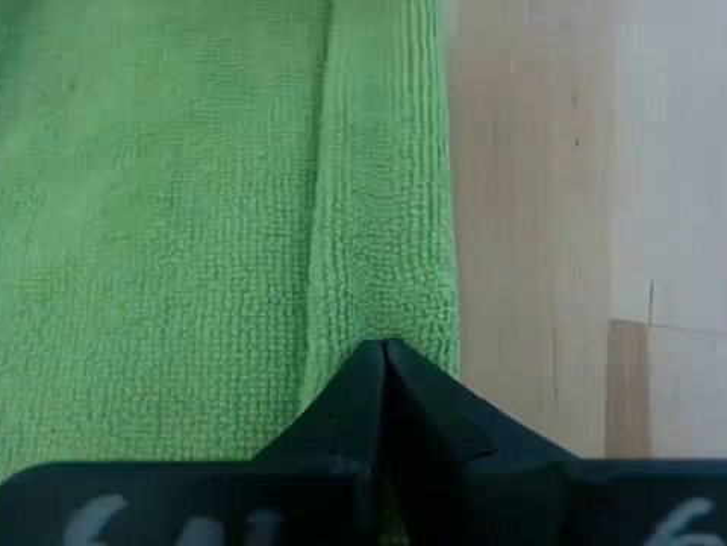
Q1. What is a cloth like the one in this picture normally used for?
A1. Wiping or drying things

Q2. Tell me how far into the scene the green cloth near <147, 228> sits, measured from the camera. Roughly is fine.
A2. 12 cm

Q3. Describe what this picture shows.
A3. A close-up view shows a green cloth lying on a light wooden surface, with the dark gripper fingers at the bottom of the frame reaching over it.

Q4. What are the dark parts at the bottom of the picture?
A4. Gripper fingers

